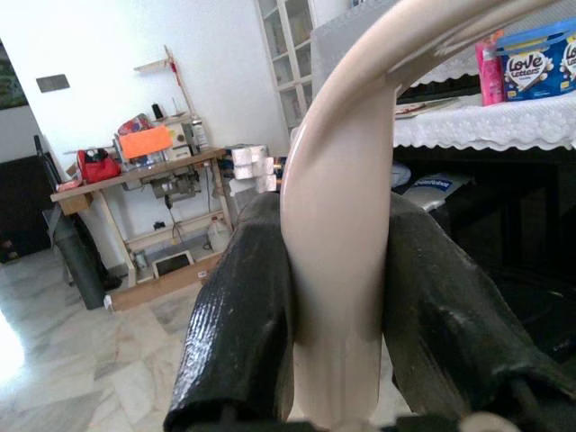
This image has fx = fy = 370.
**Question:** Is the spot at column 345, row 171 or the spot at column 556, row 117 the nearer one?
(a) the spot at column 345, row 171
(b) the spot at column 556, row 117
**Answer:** (a) the spot at column 345, row 171

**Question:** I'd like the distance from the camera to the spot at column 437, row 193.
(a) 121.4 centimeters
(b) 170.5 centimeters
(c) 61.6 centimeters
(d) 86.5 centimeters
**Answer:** (a) 121.4 centimeters

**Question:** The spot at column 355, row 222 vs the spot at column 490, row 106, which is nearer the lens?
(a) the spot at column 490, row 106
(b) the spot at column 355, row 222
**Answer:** (b) the spot at column 355, row 222

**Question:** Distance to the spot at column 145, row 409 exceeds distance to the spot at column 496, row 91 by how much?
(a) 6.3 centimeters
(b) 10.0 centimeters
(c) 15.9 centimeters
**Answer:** (c) 15.9 centimeters

